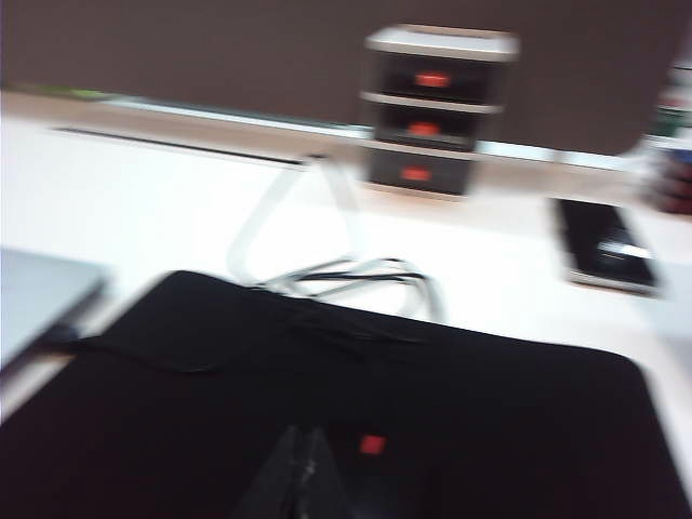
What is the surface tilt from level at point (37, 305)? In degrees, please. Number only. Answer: 0
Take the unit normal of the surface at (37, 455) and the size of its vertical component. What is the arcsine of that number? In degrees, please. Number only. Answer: 89
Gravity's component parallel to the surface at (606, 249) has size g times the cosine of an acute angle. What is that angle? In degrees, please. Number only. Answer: 90
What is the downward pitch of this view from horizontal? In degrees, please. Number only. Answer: 32
